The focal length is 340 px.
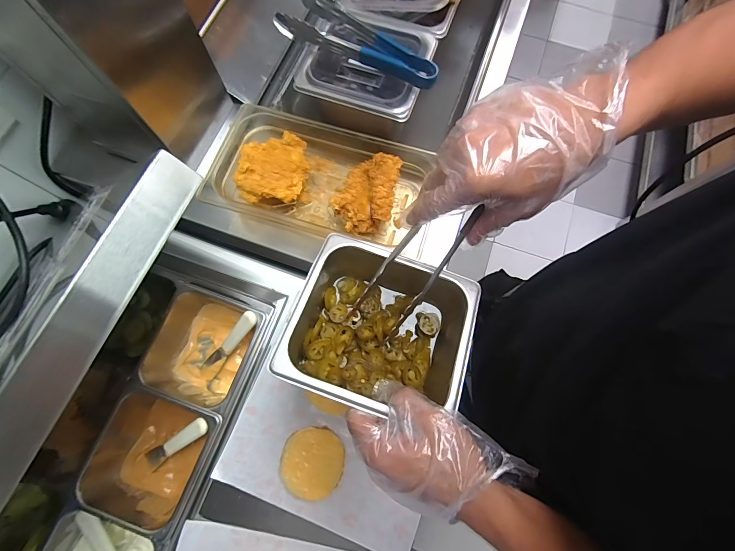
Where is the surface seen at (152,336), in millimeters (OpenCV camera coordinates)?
(-386, 110, 608)

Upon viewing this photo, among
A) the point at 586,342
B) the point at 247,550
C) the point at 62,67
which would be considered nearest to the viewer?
the point at 586,342

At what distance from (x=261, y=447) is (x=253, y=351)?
143mm

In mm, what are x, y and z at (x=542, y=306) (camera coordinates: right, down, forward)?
(177, 32, 345)

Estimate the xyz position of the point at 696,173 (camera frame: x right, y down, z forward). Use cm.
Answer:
(104.0, -32.2, 107.3)

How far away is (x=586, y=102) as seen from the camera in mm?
222

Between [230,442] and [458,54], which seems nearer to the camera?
[230,442]

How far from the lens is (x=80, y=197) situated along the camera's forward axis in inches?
23.63

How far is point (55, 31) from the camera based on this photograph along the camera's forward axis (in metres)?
0.306

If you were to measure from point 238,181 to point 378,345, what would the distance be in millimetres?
317

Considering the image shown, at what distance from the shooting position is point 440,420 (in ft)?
0.903

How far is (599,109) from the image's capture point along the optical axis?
21.9 cm

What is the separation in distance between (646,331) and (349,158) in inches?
17.89

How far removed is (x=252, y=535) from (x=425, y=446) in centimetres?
38.0

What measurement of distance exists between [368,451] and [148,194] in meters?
0.270

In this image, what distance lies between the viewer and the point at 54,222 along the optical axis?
0.577 metres

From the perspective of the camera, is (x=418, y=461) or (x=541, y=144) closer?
(x=541, y=144)

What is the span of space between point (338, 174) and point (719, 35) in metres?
0.420

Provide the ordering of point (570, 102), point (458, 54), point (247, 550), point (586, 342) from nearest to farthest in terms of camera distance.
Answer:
point (570, 102), point (586, 342), point (247, 550), point (458, 54)

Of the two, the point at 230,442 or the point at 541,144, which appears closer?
the point at 541,144

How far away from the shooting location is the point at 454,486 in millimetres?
250

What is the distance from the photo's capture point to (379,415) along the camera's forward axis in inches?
11.81

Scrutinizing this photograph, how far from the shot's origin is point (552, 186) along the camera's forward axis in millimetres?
249
